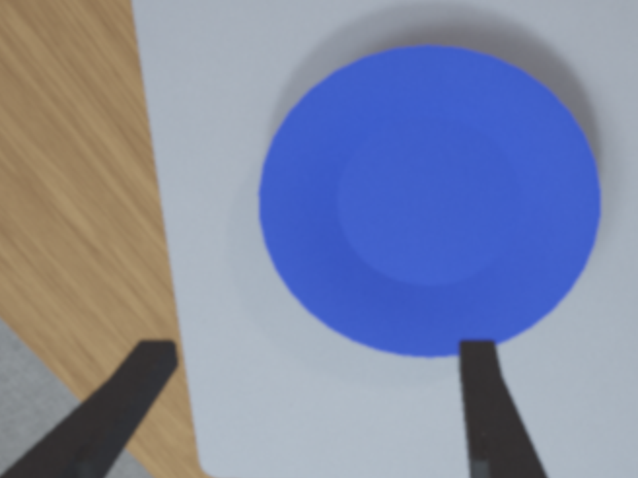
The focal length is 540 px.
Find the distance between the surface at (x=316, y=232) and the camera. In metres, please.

About 0.303 m from the camera.

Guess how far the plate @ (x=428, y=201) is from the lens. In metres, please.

The depth is 0.288 m.

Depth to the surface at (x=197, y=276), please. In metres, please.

Its depth is about 0.342 m.

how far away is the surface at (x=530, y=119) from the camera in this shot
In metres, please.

The depth is 0.247 m.

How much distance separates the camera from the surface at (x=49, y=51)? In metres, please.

0.295 m from the camera.

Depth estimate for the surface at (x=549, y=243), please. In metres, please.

Roughly 0.277 m from the viewpoint.

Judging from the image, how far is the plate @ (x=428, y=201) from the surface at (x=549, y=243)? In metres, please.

That's roughly 0.069 m.

